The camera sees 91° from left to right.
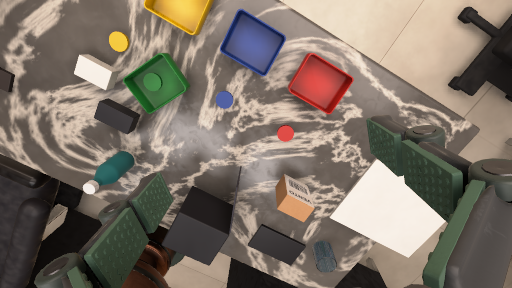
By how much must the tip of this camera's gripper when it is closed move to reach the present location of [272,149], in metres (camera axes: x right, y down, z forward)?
(0.040, 0.003, 0.523)

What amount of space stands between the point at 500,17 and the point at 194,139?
1.613m

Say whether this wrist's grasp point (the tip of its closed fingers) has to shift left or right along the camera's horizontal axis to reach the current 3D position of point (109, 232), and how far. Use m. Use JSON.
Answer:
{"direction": "left", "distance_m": 0.073}

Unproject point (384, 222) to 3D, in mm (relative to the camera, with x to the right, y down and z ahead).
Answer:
(381, 233, 754)

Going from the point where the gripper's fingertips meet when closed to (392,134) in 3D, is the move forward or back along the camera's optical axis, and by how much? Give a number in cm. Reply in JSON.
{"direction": "back", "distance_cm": 4.2}

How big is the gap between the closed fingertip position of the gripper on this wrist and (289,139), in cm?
50.8

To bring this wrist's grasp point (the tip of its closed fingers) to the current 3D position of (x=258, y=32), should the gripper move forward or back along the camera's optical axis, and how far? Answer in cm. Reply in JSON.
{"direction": "forward", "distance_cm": 41.8}

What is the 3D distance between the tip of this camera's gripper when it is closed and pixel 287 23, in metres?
0.507

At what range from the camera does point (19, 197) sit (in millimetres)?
1024

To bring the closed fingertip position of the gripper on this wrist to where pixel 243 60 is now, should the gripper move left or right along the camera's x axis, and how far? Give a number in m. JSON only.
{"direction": "left", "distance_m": 0.035}

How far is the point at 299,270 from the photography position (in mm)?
842

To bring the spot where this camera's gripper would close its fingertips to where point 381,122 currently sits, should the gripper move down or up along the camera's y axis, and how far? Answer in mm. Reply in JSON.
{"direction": "up", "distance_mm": 24}

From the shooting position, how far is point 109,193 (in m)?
0.758

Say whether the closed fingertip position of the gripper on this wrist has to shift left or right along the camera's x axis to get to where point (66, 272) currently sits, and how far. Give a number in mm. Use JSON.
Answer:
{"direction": "left", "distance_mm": 79}

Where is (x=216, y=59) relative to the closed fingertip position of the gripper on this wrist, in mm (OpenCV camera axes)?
(-100, -217, 444)

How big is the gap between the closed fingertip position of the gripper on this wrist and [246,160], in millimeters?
539

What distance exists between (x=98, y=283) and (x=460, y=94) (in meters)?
1.783

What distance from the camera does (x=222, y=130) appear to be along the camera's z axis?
2.223 feet

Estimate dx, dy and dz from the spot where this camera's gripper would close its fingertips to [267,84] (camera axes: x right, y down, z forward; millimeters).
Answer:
(24, -160, 462)

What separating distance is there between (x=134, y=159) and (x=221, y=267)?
1465mm
